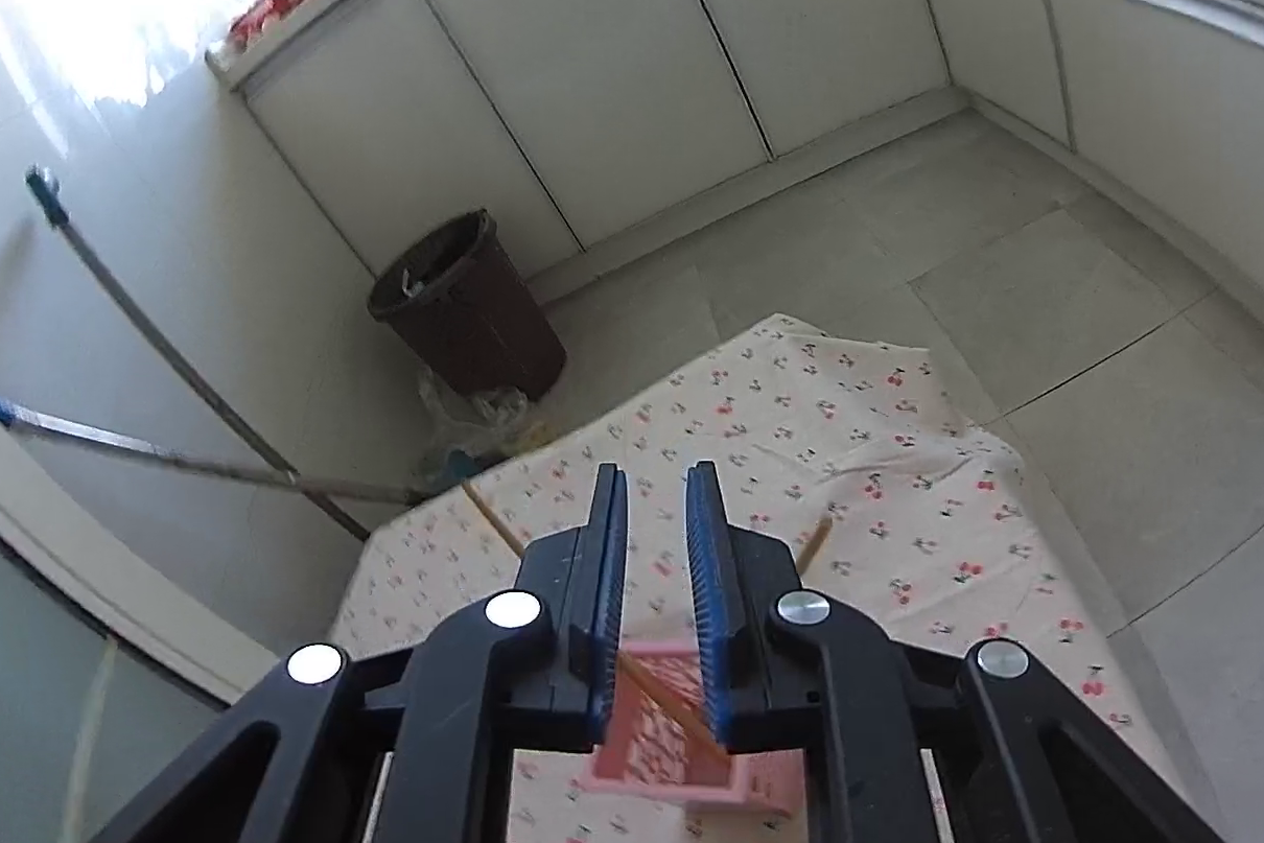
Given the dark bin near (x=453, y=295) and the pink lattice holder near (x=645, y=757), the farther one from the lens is the dark bin.
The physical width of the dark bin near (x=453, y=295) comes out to 21.5 cm.
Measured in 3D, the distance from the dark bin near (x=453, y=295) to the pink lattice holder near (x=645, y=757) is 78.7 cm.
